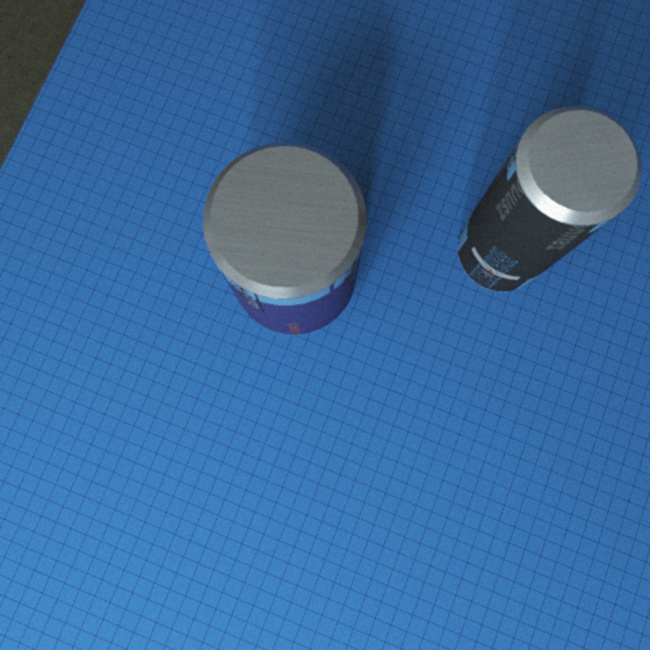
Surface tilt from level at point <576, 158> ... 0 deg
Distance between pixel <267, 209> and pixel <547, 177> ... 12 centimetres
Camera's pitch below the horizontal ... 80 deg
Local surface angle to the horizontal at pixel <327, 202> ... 0 deg
